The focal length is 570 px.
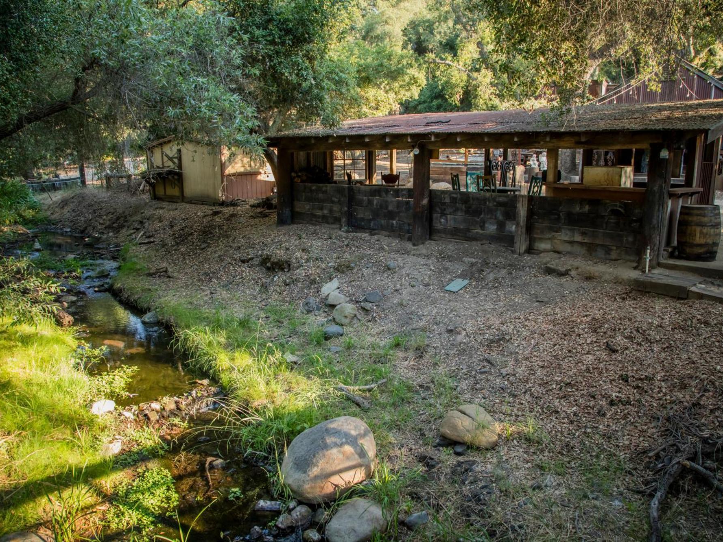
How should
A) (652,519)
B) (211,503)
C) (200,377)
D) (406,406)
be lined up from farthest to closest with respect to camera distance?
(200,377)
(406,406)
(211,503)
(652,519)

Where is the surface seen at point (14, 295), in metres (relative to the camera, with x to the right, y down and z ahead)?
(-4.54, 0.32, 7.53)

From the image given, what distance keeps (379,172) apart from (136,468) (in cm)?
2078

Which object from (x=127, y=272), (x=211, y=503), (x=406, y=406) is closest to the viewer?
(x=211, y=503)

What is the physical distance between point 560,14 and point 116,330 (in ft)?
28.2

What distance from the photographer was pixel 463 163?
2541cm

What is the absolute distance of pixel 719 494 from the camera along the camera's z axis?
4514 millimetres

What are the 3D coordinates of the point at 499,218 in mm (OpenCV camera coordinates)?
(2604, -991, 10666)

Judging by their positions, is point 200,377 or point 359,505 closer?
point 359,505

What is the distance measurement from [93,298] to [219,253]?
288cm

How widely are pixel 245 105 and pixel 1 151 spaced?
11.9 ft

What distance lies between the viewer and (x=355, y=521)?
4866mm

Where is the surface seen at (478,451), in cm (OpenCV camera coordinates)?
(117, 180, 566)

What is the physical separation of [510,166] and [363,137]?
30.1 feet

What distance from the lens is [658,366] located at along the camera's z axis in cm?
620

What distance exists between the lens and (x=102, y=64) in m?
8.14

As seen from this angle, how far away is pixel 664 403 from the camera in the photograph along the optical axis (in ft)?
18.5

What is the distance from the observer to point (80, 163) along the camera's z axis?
12082 millimetres

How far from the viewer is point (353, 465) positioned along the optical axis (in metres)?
5.37

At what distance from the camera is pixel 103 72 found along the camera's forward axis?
8.24m

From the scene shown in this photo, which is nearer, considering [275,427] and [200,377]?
[275,427]

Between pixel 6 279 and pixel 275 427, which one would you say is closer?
pixel 275 427

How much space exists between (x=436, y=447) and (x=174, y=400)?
3558 millimetres
